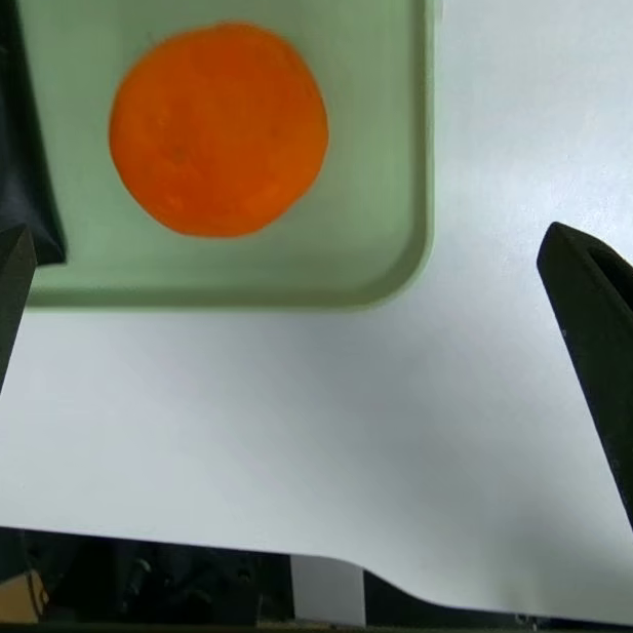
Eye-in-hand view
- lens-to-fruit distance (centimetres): 20.0
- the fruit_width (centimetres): 7.1
